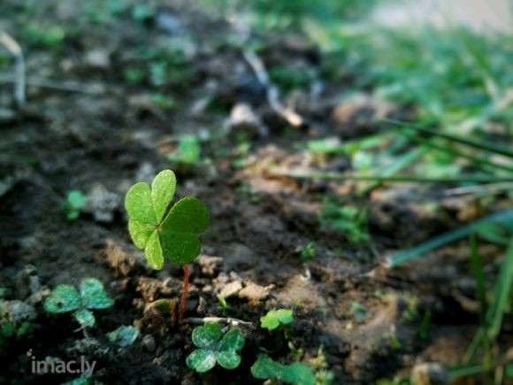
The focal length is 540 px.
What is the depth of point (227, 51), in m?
0.302
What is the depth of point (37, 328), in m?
0.129
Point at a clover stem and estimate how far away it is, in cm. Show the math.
Location: (184, 292)
Opposite edges: (180, 322), (187, 264)
Span in the image = sqrt((187 - 180)**2 + (322 - 264)**2) = 58 px
Physical span ~ 1.5 cm
Distance from the camera = focal length * physical span / span in the image = 540 * 1.5 / 58 = 14.0 cm
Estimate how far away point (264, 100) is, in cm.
26.2
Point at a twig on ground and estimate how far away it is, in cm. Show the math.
Location: (271, 90)
Opposite edges: (245, 50), (295, 126)
Span in the image = sqrt((295 - 245)**2 + (126 - 50)**2) = 91 px
Physical span ~ 4.4 cm
Distance from the camera = focal length * physical span / span in the image = 540 * 4.4 / 91 = 26.1 cm
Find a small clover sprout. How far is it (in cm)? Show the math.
Location: (165, 225)
Opposite edges: (151, 184), (181, 319)
Span in the image = sqrt((181 - 151)**2 + (319 - 184)**2) = 138 px
Physical span ~ 3.3 cm
Distance from the camera = focal length * physical span / span in the image = 540 * 3.3 / 138 = 12.9 cm
